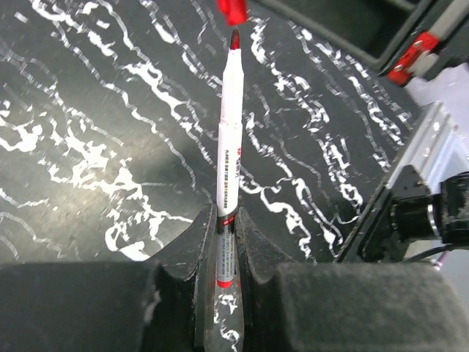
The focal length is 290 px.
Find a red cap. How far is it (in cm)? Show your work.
Location: (235, 14)
Edges: (222, 12), (246, 12)
Size in the image = 246 - 222 = 24 px
Actual size ~ 1.1 cm
Distance from the camera = focal length * actual size / size in the image = 290 * 1.1 / 24 = 13.3 cm
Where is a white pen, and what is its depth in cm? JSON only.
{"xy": [230, 127], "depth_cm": 11.7}
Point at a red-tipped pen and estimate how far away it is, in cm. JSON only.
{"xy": [235, 44], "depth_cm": 10.9}
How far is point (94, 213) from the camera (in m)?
0.251
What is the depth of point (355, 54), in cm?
12.0
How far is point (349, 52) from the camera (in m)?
0.121
